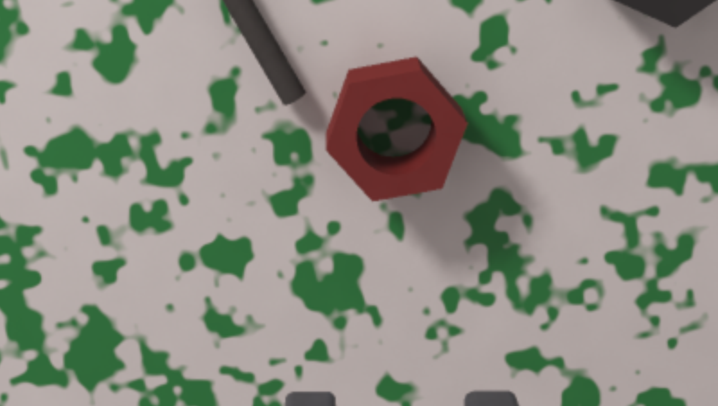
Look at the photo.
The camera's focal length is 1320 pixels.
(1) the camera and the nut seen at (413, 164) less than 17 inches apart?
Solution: Yes.
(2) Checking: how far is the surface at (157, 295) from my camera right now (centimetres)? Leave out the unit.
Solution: 29.5
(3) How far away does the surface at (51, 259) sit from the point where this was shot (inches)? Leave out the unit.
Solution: 11.5
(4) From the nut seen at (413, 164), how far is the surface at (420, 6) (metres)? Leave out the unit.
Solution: 0.033
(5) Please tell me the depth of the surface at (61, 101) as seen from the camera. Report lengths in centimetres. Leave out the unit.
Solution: 28.0
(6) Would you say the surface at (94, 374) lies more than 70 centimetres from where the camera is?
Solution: No.
